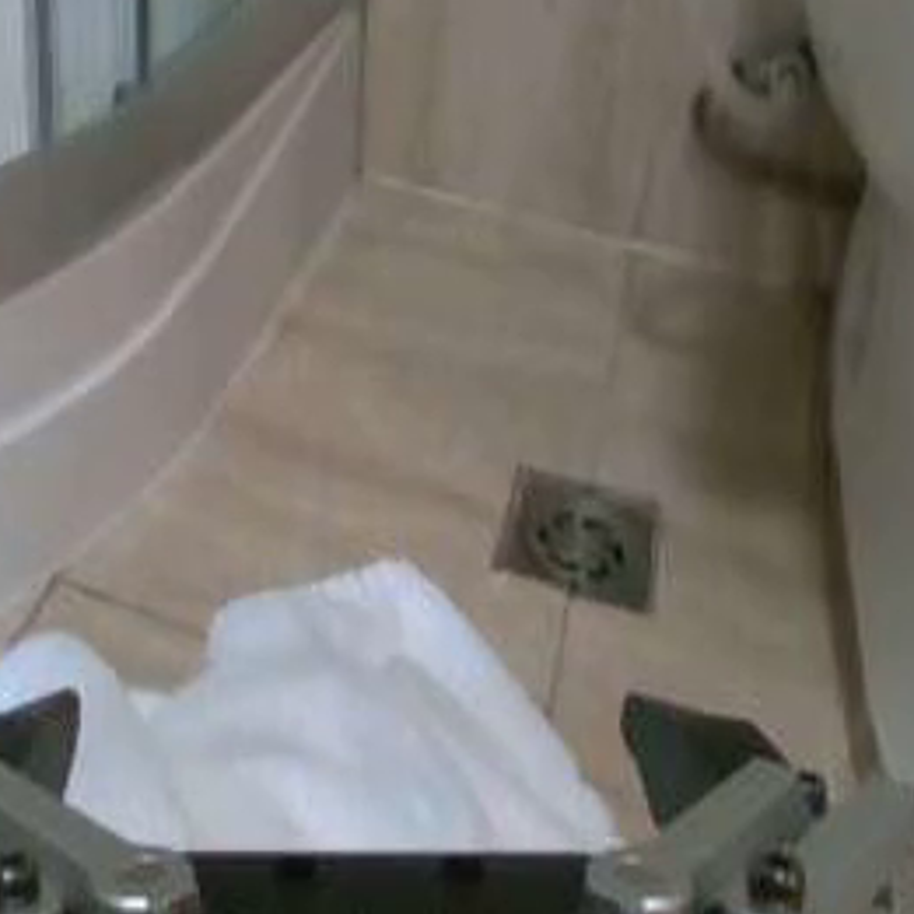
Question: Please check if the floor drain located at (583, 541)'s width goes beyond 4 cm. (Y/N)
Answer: Y.

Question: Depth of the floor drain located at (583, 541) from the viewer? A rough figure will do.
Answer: 73 cm.

